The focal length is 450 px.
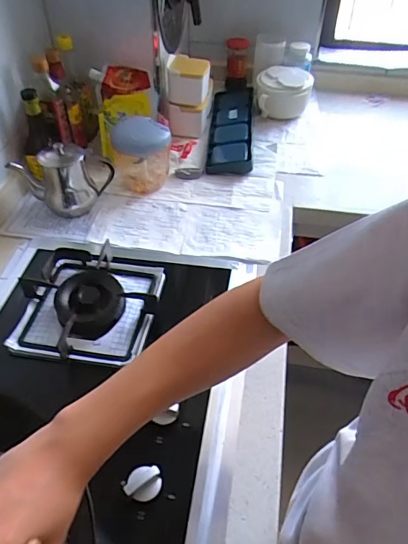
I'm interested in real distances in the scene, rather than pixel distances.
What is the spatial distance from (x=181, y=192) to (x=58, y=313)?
0.415m

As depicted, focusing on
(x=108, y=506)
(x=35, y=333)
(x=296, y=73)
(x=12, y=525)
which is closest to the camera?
(x=12, y=525)

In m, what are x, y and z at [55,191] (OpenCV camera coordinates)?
(-0.291, -0.158, 0.870)

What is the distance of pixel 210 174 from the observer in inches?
40.99

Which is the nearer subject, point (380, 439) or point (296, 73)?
point (380, 439)

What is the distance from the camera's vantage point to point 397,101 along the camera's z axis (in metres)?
1.356

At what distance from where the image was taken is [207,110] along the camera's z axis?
1161 mm

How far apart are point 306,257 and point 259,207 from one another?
2.012 feet

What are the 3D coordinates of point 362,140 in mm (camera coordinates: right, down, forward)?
(476, -395, 1344)

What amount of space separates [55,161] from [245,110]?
0.589 meters

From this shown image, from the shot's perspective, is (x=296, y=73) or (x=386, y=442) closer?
(x=386, y=442)

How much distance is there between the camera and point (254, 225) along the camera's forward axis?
923mm

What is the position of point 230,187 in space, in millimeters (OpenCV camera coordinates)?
(59, -191, 1009)

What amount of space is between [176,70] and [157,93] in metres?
0.093

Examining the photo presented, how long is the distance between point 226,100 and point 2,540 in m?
1.195

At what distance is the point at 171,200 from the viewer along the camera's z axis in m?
0.971

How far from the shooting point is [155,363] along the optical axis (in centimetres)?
36.7

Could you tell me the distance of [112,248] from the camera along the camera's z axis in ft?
2.730

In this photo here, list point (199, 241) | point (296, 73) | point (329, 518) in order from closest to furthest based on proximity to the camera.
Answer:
point (329, 518) → point (199, 241) → point (296, 73)

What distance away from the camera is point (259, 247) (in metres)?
0.875

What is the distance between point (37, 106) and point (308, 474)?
2.593 ft

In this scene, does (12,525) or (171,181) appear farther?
(171,181)

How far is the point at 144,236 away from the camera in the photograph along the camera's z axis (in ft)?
2.939
